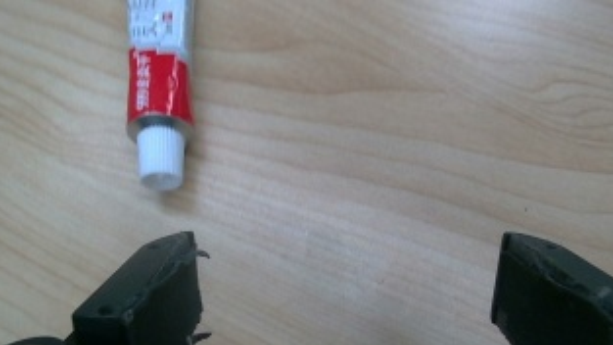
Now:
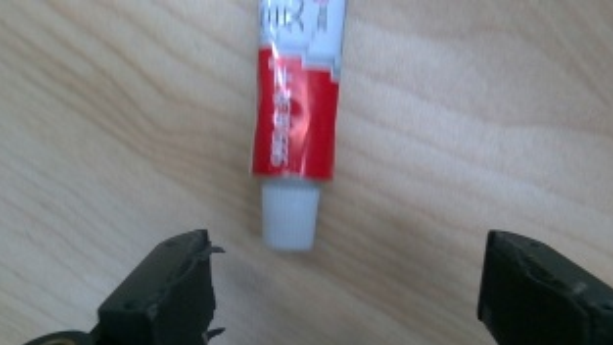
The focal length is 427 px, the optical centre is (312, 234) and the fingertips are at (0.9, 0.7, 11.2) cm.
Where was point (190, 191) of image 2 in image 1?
[91, 173]
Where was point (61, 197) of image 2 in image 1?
out of view
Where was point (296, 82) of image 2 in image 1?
[152, 62]
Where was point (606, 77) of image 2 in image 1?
[390, 57]
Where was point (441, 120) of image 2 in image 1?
[280, 98]
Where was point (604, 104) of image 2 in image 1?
[397, 72]
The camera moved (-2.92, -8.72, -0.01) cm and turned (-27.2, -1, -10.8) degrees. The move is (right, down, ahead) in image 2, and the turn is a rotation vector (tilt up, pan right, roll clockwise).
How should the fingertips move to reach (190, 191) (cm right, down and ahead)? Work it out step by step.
Same point in image 1: (91, 173)
Lens distortion: small
With the camera's turn undone = (91, 173) rotated by (27.2, 1, 10.8) degrees = (89, -120)
Disparity in y = -120 - 191 = -311 px
Pixels from centre = -120 - 234 = -354 px
Depth = (focal length * move down - pixels from centre * move ahead) / disparity = (427 * (-8.72) - (-354) * (-0.01)) / (-311) = (-3723.44 - 3.54) / (-311) = -3726.98 / (-311) = 12.0 cm
Right of the camera = (x - centre x) * depth / focal length = (190 - 312) * 12.0 / 427 = -3.4 cm
Down from the camera = (y - centre y) * depth / focal length = (191 - 234) * 12.0 / 427 = -1.2 cm
From the fingertips = (right, down, depth) - fingertips = (-3.4, -1.2, 12.0) - (0.9, 0.7, 11.2) = (-4.3, -1.9, 0.8) cm
Between the fingers? maybe
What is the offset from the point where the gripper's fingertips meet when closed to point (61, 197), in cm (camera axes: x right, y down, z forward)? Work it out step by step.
Same point in image 1: out of view, so can't triangulate
Estimated depth: about 11.8 cm
Right of the camera = (x - centre x) * depth / focal length = (61 - 312) * 11.8 / 427 = -6.9 cm
Down from the camera = (y - centre y) * depth / focal length = (197 - 234) * 11.8 / 427 = -1.0 cm
From the fingertips = (right, down, depth) - fingertips = (-6.9, -1.0, 11.8) - (0.9, 0.7, 11.2) = (-7.8, -1.7, 0.6) cm
Between the fingers? no
